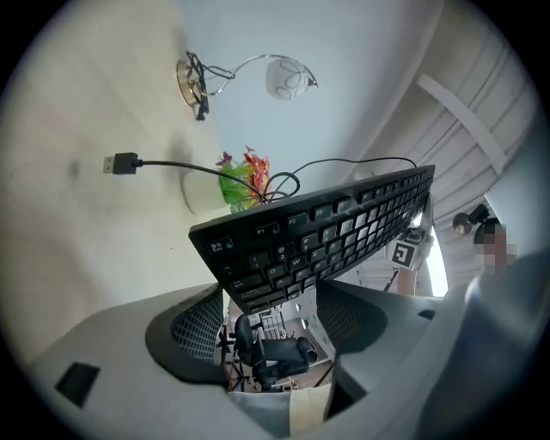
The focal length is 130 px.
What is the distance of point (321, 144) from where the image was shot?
1452 mm

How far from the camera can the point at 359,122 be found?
1.143m

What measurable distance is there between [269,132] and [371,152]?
151.6 cm

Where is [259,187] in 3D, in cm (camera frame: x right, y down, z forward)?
(-2.7, -6.1, 26.2)

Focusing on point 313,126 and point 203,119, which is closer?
point 203,119

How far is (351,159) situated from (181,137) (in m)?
2.258

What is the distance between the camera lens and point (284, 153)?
1502mm

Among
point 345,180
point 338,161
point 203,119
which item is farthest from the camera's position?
point 345,180

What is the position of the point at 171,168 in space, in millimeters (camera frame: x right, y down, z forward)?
(-189, -92, 199)

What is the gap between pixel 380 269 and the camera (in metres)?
2.013

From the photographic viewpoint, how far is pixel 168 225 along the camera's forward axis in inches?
6.74

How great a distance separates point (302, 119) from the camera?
3.623 ft

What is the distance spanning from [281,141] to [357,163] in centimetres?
131.2

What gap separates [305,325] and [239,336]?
17.565 ft

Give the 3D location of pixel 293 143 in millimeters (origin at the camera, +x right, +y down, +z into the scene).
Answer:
(248, -863, 1389)

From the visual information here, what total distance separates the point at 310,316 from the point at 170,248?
674.2cm

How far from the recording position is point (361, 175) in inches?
76.11

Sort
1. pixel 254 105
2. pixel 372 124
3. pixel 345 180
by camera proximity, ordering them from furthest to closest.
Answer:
pixel 345 180 → pixel 372 124 → pixel 254 105

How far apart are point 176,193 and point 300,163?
177.8 centimetres

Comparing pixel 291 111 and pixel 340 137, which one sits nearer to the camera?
pixel 291 111

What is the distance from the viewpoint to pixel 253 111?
950 millimetres

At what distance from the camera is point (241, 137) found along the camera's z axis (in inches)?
46.46

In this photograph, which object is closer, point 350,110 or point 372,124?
point 350,110
